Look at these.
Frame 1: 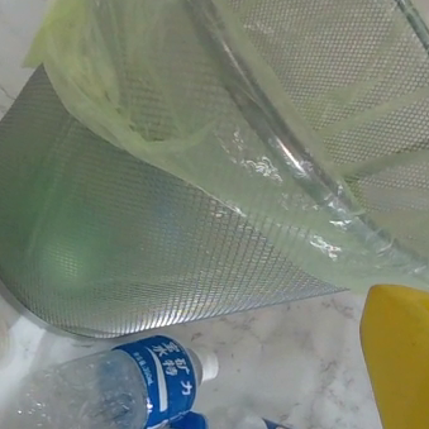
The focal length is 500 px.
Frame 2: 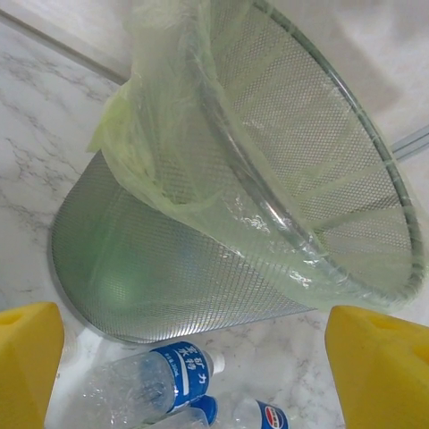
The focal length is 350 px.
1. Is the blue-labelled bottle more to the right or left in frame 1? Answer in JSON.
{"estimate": "left"}
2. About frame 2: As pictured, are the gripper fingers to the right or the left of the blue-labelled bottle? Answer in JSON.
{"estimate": "right"}
